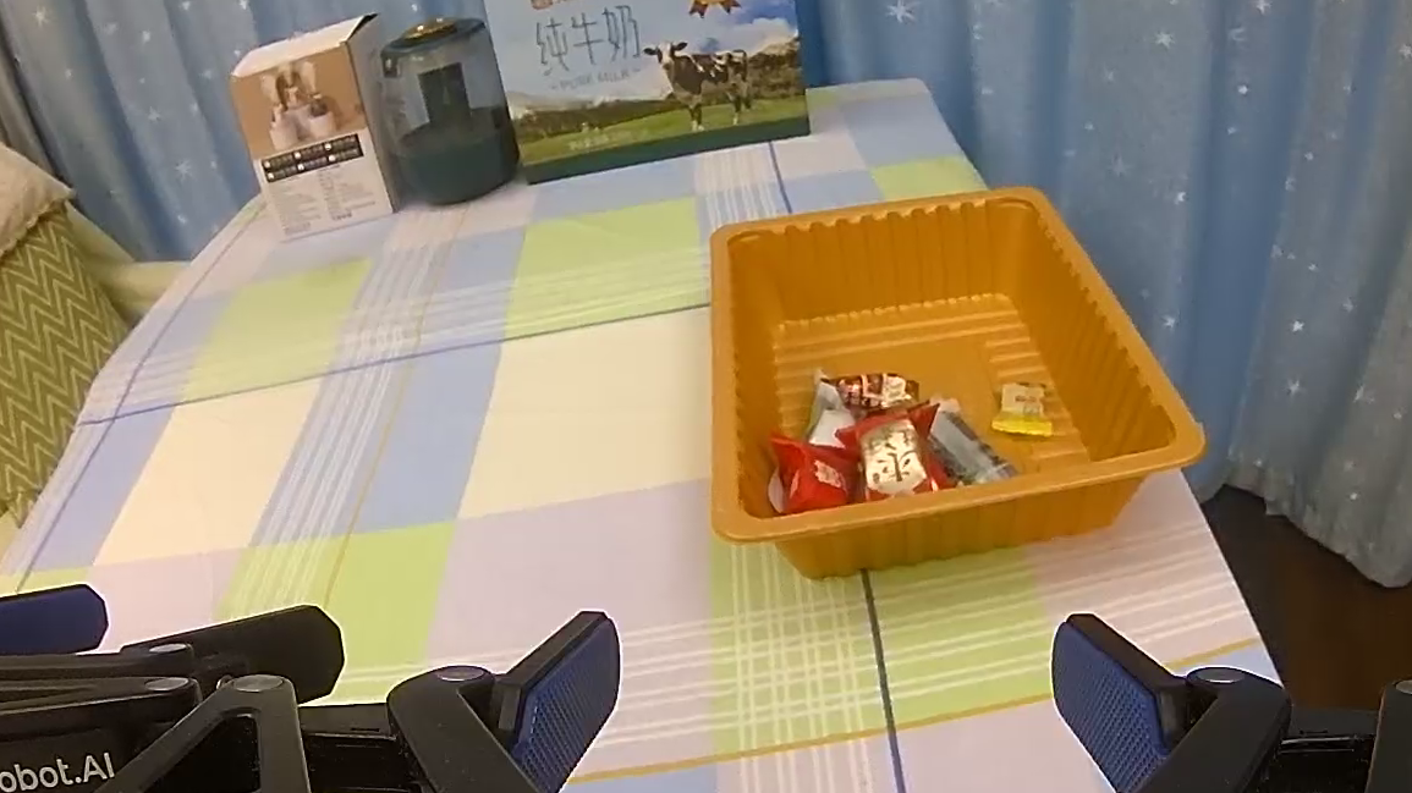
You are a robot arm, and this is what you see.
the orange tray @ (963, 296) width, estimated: 21.6 centimeters
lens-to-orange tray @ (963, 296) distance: 60.3 centimeters
